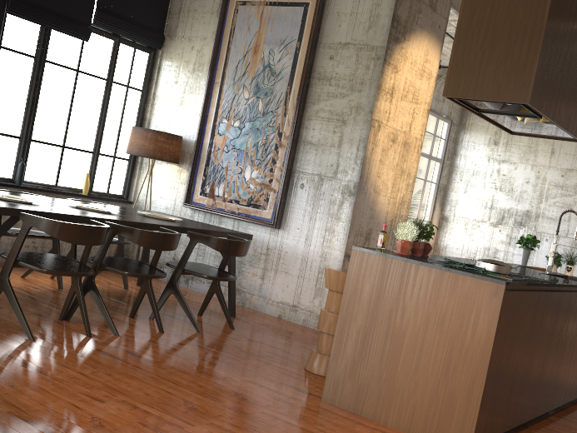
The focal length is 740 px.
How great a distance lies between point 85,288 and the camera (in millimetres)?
6796

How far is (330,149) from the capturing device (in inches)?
360

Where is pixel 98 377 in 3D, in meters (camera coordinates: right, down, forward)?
(-1.36, 1.16, 5.28)

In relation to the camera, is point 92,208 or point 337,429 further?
point 92,208

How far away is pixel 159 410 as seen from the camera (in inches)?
190

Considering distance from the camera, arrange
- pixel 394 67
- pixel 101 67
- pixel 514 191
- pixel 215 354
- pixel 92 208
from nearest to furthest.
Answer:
pixel 215 354 < pixel 92 208 < pixel 394 67 < pixel 101 67 < pixel 514 191

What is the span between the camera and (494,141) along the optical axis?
19476mm

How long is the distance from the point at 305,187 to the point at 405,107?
1653 mm

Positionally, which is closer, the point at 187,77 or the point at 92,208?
the point at 92,208

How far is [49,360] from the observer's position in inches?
214

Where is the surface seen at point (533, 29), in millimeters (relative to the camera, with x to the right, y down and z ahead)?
(1728, -1320, 5239)

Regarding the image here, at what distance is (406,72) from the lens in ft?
30.7

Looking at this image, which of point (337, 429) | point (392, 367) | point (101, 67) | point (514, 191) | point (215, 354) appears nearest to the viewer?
point (337, 429)

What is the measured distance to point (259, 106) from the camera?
9.74m

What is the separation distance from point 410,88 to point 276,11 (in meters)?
2.05

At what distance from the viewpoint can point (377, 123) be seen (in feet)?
29.4

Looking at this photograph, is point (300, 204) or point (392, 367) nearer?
point (392, 367)

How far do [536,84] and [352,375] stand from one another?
8.39ft

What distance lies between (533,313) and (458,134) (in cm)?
1483

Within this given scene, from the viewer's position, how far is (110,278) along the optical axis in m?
9.78

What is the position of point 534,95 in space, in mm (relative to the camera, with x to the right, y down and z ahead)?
(1751, -861, 5272)

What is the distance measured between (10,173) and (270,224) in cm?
336

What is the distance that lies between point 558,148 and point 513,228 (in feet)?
7.47
